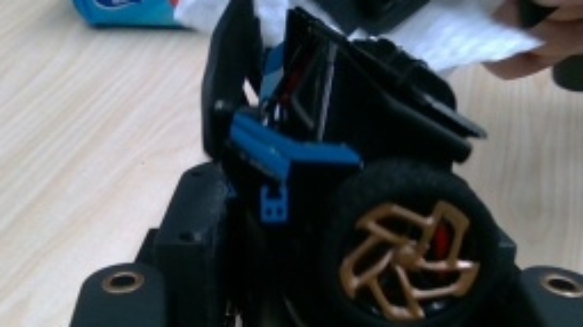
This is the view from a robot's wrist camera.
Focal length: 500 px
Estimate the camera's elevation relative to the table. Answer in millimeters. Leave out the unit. 180
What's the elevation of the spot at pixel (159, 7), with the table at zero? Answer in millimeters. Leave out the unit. 20
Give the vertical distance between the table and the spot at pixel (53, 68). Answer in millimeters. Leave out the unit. 0
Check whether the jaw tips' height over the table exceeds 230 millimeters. No
